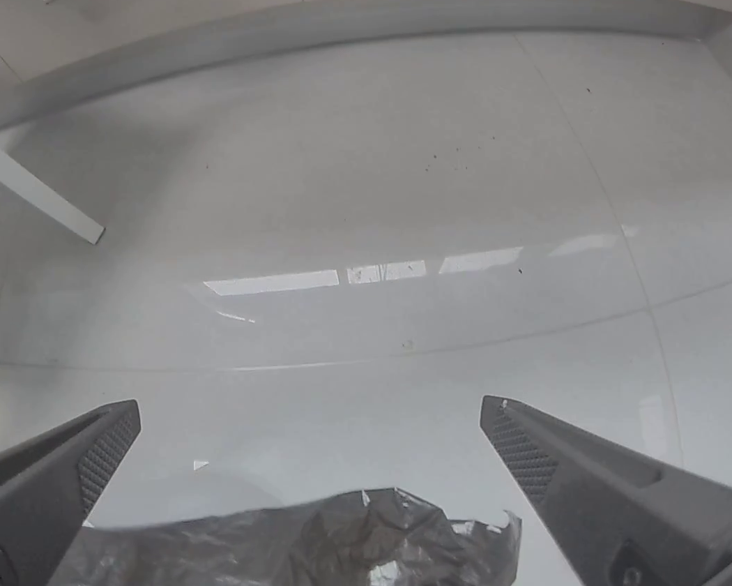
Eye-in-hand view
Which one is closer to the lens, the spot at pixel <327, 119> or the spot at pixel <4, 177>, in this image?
spot at pixel <4, 177>
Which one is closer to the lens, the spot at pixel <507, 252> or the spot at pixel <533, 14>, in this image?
spot at pixel <507, 252>
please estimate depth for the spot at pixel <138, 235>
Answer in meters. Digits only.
0.375
